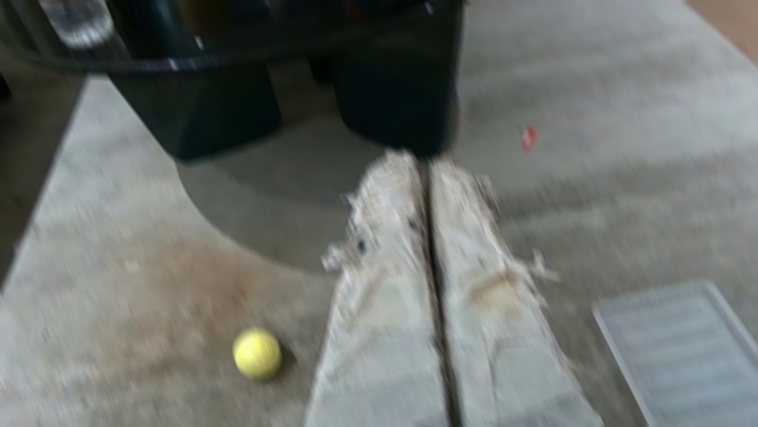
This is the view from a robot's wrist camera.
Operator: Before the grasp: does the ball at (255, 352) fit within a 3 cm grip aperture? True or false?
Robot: False
